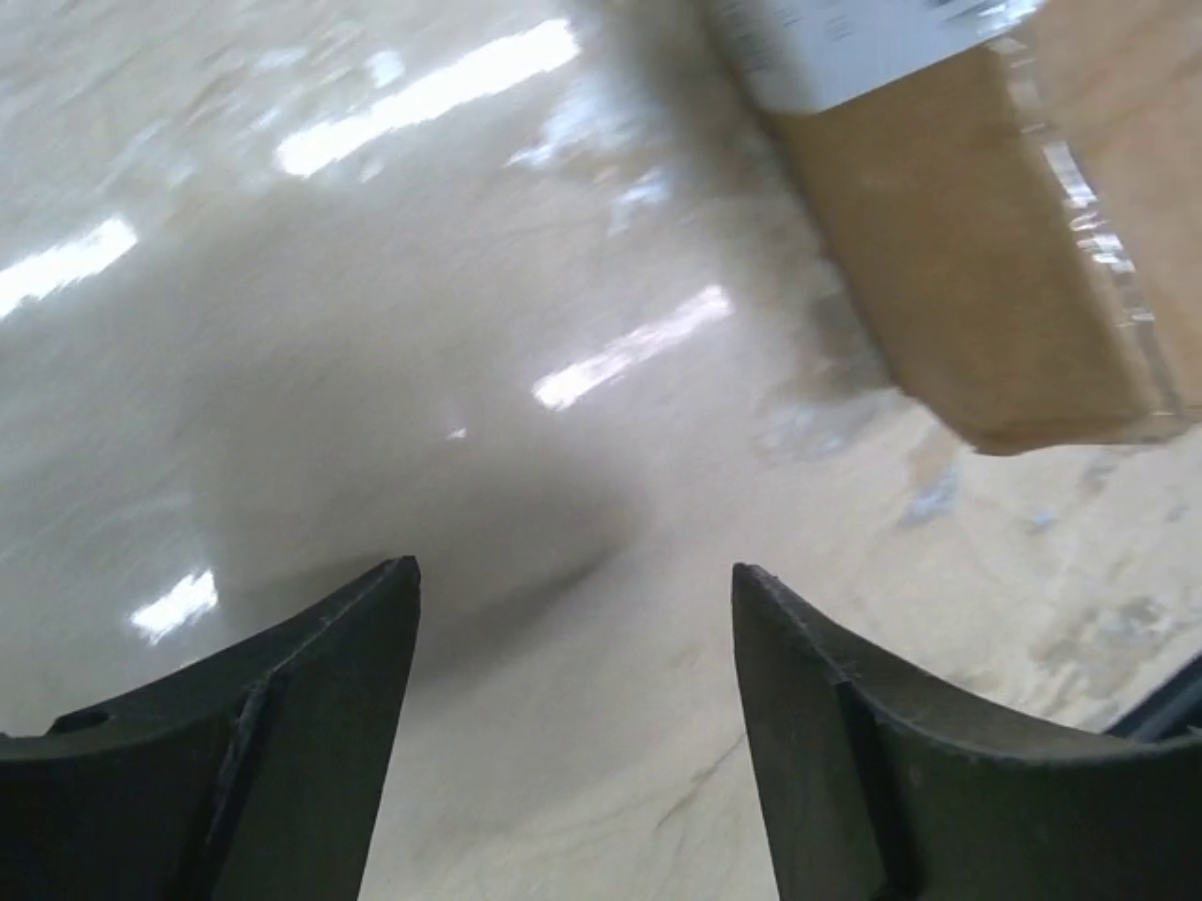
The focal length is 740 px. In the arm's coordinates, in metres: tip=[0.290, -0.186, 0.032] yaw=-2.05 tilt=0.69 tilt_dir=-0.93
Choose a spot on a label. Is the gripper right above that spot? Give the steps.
Label: at (808, 55)
Spot straight below the gripper: (544, 541)
Error right in the image ≈ 0.034 m
Error up in the image ≈ 0.094 m
Image right, in the arm's axes = (cos(yaw), sin(yaw)) = (cos(-2.05), sin(-2.05)) = (-0.461, -0.887)
Image up, in the arm's axes = (-sin(yaw), cos(yaw)) = (0.887, -0.461)
Move = error right · image right + error up · image up = 0.034 · (-0.461, -0.887) + 0.094 · (0.887, -0.461) = (0.068, -0.073) m
New position = tip + move = (0.290, -0.186) + (0.068, -0.073) = (0.358, -0.259) m
Distance to move = √(0.068² + (-0.073)²) = 0.100 m
Lined up (within 0.02 m)? 0.100 ≥ 0.02, so no
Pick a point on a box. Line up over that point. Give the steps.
Box: at (996, 154)
Spot straight below the gripper: (544, 541)
Error right in the image ≈ 0.056 m
Error up in the image ≈ 0.078 m
Image right, in the arm's axes = (cos(yaw), sin(yaw)) = (cos(-2.05), sin(-2.05)) = (-0.461, -0.887)
Image up, in the arm's axes = (-sin(yaw), cos(yaw)) = (0.887, -0.461)
Move = error right · image right + error up · image up = 0.056 · (-0.461, -0.887) + 0.078 · (0.887, -0.461) = (0.043, -0.086) m
New position = tip + move = (0.290, -0.186) + (0.043, -0.086) = (0.333, -0.272) m
Distance to move = √(0.043² + (-0.086)²) = 0.096 m
Lined up before the move (within 0.02 m)? 0.096 ≥ 0.02, so no
